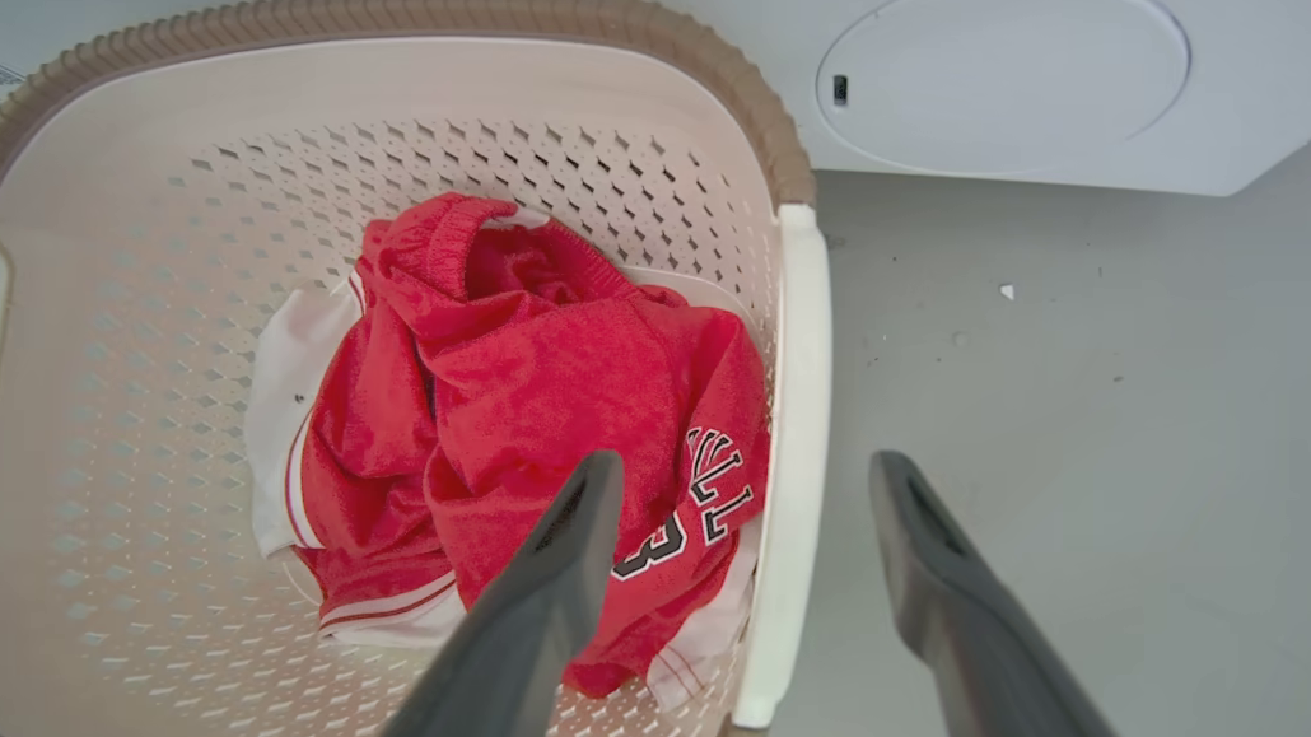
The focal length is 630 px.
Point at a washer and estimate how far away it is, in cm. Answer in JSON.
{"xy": [1004, 70], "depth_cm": 21.0}
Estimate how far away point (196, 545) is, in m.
0.296
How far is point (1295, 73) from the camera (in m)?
0.191
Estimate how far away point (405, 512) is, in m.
0.299
